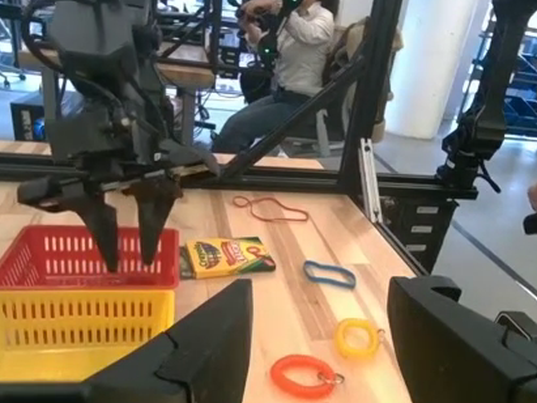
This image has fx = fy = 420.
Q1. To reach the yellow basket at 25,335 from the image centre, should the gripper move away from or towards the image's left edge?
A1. Towards.

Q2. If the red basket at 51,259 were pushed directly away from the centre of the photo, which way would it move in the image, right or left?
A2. Left.

